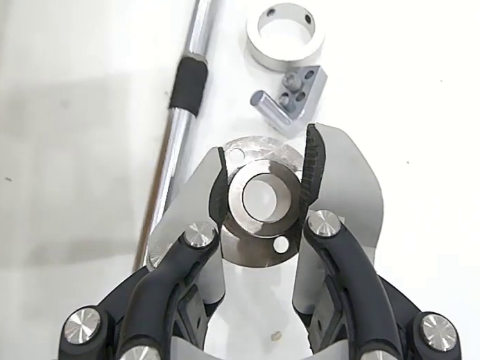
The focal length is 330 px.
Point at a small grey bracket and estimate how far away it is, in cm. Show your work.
Pixel: (294, 107)
Edge pixels: (281, 81), (313, 115)
Apparent size = √((313 - 281)² + (115 - 81)²) = 47 px
Physical size ≈ 2.7 cm
Distance from the camera = focal length × physical size / apparent size = 330 × 2.7 / 47 = 19.0 cm
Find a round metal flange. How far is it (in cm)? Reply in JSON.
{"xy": [251, 242], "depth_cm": 11.4}
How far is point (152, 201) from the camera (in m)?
0.172
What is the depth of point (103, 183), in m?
0.188
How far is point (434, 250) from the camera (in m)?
0.179
